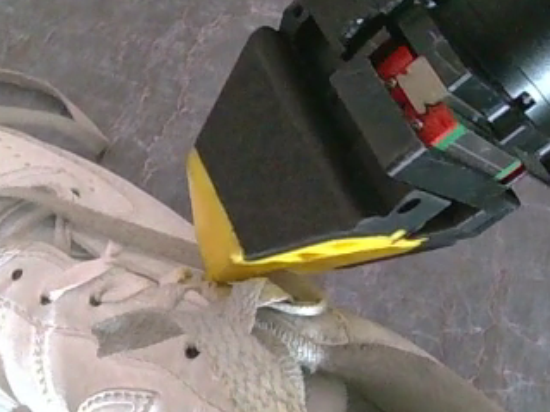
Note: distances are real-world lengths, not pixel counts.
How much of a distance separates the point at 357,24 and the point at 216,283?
0.280 ft

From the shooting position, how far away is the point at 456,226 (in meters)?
0.167

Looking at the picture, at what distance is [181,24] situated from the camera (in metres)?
0.369

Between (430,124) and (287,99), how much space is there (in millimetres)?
48

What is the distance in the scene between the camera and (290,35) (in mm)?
172

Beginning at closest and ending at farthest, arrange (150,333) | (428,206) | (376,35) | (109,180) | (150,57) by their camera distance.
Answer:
1. (376,35)
2. (428,206)
3. (150,333)
4. (109,180)
5. (150,57)

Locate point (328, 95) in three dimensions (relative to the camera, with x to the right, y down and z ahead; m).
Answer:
(0.013, -0.026, 0.164)

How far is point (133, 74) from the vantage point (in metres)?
0.344

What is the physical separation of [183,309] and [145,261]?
2.7cm

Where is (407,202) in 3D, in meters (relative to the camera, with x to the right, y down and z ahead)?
(0.029, -0.001, 0.148)

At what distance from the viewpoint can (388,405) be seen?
19.3 cm

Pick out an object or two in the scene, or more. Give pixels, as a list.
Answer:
- flat lace (276,405)

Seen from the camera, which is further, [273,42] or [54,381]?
[54,381]

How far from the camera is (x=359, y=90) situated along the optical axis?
0.128 m

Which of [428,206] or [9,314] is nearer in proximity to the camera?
[428,206]

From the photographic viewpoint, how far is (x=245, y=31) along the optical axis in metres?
0.375

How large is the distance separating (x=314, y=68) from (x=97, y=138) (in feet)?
0.572

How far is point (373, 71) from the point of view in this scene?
126mm
